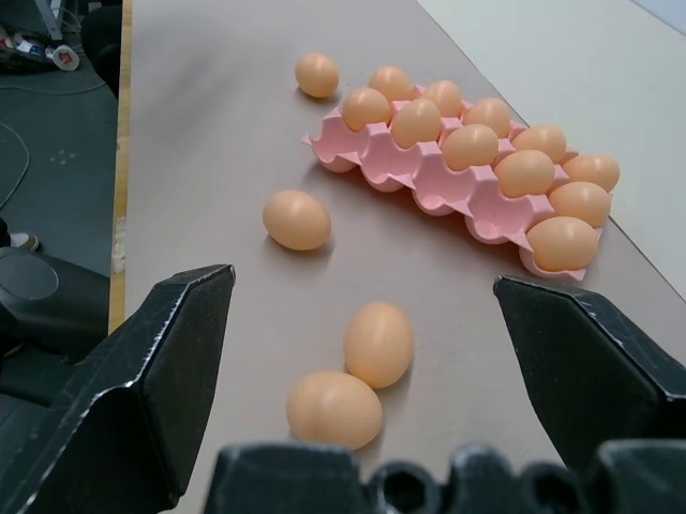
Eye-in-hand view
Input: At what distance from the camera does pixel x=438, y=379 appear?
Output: 24.6 cm
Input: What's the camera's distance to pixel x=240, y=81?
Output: 43.2 cm
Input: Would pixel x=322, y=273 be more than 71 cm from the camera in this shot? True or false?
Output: false
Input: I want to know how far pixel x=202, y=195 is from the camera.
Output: 32.6 cm
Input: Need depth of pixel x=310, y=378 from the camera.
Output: 21.6 cm
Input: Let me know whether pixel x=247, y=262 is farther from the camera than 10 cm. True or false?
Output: true
